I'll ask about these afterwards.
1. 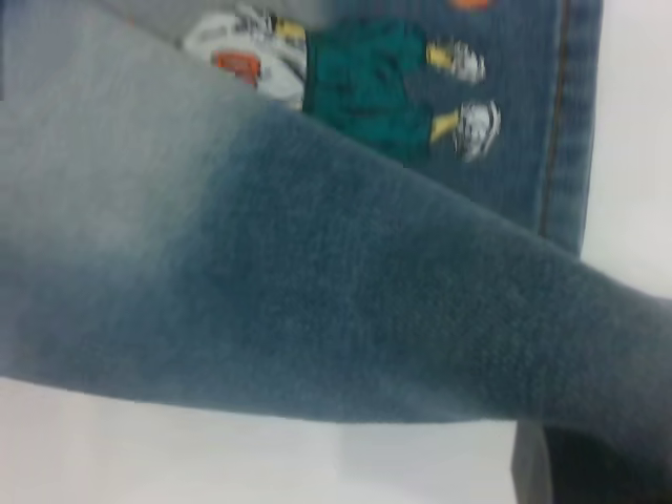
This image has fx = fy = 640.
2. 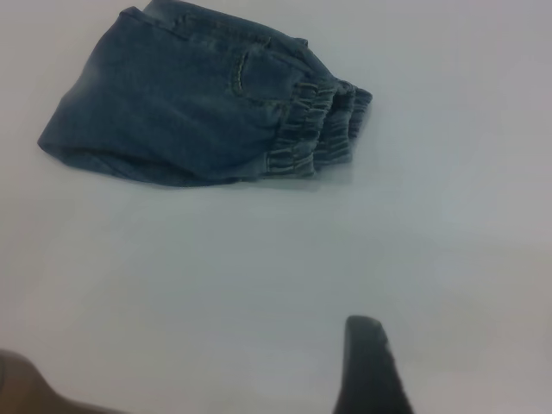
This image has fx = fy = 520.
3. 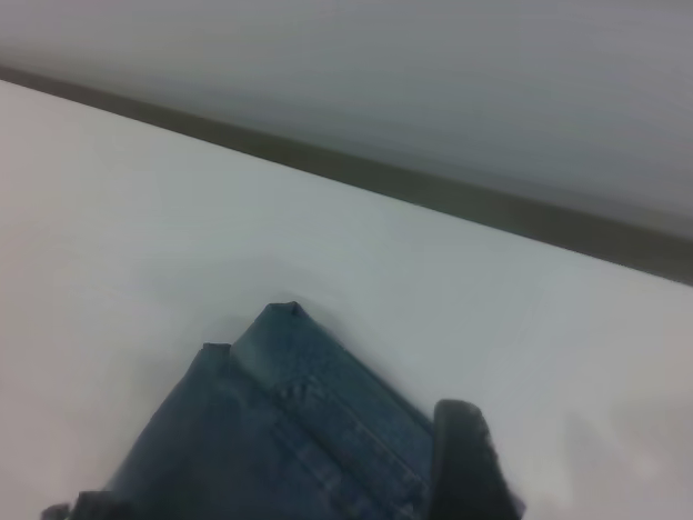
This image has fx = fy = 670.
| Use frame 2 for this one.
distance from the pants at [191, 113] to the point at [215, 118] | 26 mm. |
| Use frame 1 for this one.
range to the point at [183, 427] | 302 mm. |
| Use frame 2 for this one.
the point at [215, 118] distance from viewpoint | 539 mm. |
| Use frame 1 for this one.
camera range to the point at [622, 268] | 290 mm. |
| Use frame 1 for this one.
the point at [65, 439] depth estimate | 305 mm. |
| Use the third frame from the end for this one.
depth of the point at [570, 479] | 90 mm. |
